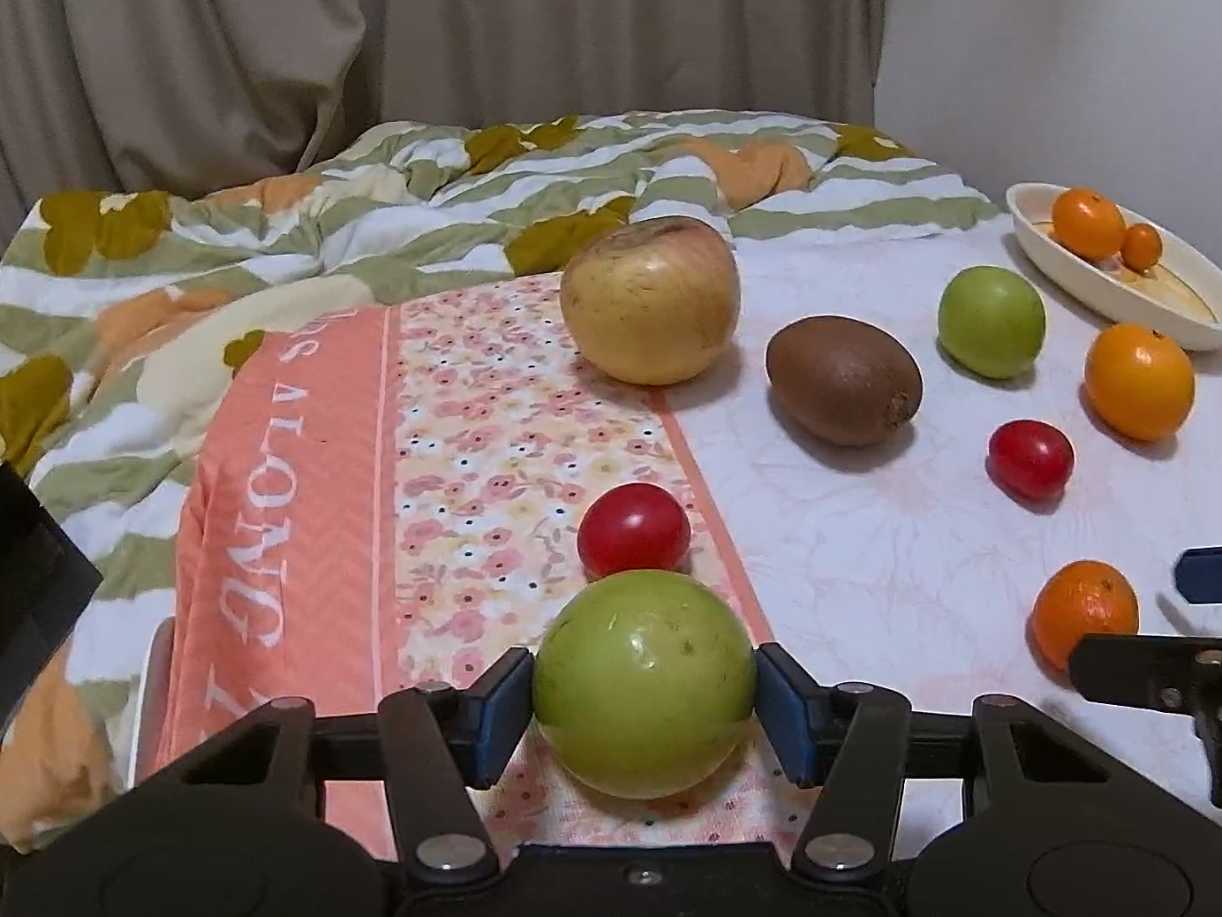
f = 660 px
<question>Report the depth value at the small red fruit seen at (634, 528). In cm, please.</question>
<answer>19 cm</answer>
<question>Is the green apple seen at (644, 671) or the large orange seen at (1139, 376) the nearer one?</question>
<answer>the green apple</answer>
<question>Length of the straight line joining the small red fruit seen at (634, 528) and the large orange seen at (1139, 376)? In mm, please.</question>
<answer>231 mm</answer>
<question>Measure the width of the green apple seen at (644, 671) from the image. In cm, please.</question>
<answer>5 cm</answer>
